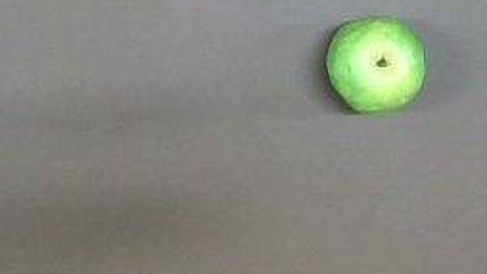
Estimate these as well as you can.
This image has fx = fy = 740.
If the green apple seen at x=374, y=56 were slid sideways to the farther side edge of the photo, which edge would it reach, right or left? Answer: left
Hit the green apple seen at x=374, y=56 sideways toward the nearest side edge of the frame. Which way is that, left or right? Answer: right
